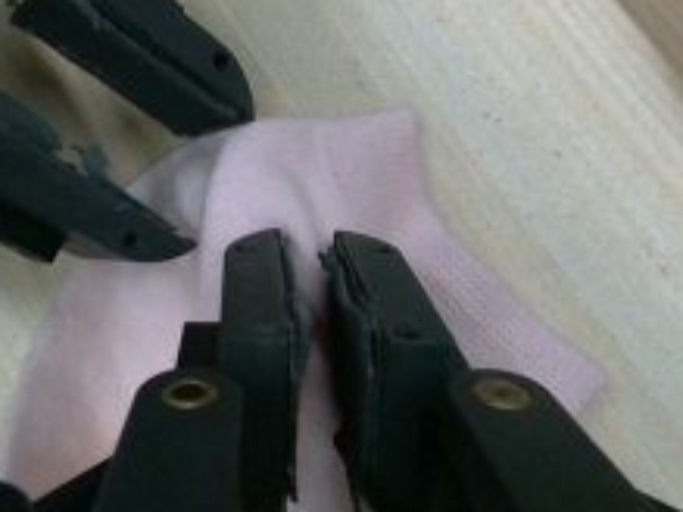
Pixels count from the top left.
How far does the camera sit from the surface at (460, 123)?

around 133 mm

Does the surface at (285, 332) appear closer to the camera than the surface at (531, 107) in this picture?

yes

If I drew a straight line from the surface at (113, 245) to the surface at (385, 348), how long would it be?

around 50 mm

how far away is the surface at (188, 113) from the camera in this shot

around 120 mm

